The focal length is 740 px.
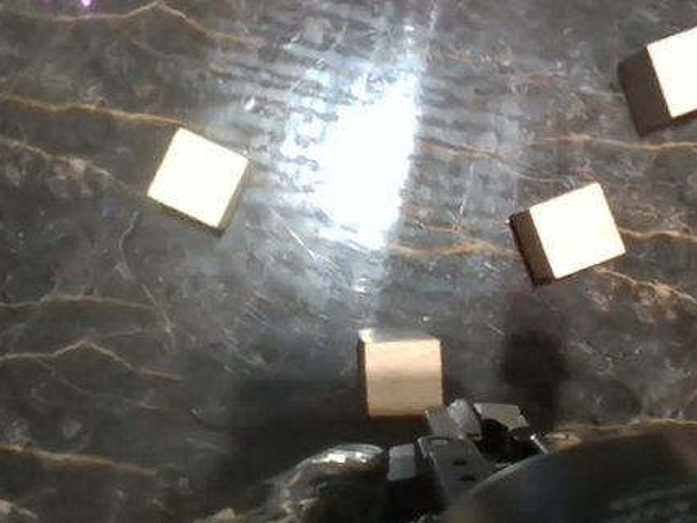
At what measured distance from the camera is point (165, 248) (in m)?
0.316

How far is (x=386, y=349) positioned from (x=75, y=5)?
0.196 metres

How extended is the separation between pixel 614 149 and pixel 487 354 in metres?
0.106

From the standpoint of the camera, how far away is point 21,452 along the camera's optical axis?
312 millimetres

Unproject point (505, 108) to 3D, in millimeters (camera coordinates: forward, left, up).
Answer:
(322, -69, 67)

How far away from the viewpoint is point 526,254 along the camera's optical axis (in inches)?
12.55

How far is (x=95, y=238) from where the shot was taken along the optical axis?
31.5cm

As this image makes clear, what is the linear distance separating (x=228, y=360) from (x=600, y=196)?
0.549ft

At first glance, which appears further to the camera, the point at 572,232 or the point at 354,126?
the point at 354,126

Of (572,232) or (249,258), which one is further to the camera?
(249,258)

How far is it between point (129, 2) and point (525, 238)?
0.645 ft

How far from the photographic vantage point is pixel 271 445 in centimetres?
31.7

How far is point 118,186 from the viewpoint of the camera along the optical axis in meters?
0.315

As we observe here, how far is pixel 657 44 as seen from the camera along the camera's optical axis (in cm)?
29.5

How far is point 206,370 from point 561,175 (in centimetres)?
17.6

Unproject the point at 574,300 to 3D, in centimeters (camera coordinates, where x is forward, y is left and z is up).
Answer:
(32.3, -9.8, -1.7)

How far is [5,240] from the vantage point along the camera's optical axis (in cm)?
31.3

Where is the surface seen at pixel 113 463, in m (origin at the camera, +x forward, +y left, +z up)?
(0.314, 0.100, -0.086)

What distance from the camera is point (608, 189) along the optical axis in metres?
0.324
